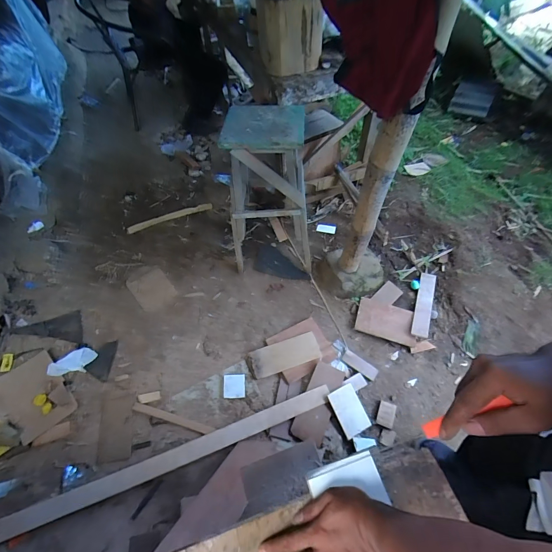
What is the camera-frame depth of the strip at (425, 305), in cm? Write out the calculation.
Edges: (428, 273), (418, 337)
Real size across the view ≈ 31.6 cm
Size in pixels = √((428 - 418)² + (337 - 273)²) = 65 px
Focal length ≈ 310 px
Depth = focal length × real size / size in pixels = 310 × 31.6 / 65 = 150.7 cm
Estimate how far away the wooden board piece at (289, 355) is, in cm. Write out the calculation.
Edges: (251, 368), (318, 345)
Real size across the view ≈ 31.6 cm
Size in pixels = √((318 - 251)² + (368 - 345)²) = 71 px
Depth = focal length × real size / size in pixels = 310 × 31.6 / 71 = 138.0 cm
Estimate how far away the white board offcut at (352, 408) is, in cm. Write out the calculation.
Edges: (338, 388), (360, 432)
Real size across the view ≈ 20.0 cm
Size in pixels = √((360 - 338)² + (432 - 388)²) = 49 px
Depth = focal length × real size / size in pixels = 310 × 20.0 / 49 = 126.5 cm
